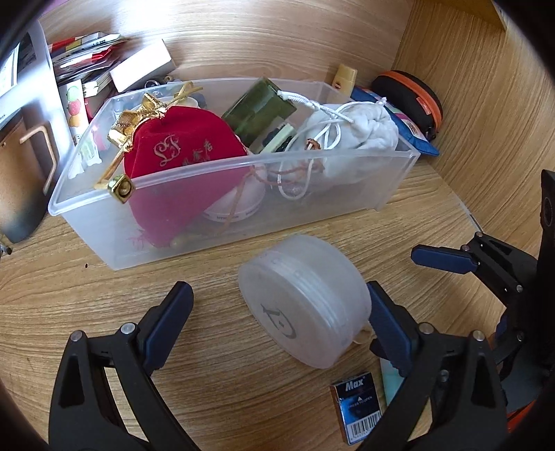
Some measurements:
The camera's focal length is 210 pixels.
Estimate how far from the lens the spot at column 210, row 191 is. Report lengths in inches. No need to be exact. approximately 4 in
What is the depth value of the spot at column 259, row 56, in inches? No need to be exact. approximately 10 in
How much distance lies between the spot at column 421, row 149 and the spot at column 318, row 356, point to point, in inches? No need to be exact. approximately 13 in
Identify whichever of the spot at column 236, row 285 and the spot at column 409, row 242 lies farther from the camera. the spot at column 409, row 242
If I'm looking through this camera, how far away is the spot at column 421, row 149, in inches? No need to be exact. approximately 10 in
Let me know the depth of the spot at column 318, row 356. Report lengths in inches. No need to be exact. approximately 3 in
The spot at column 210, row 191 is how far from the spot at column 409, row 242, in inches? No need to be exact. approximately 8 in
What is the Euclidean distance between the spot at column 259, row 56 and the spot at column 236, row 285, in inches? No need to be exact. approximately 13 in
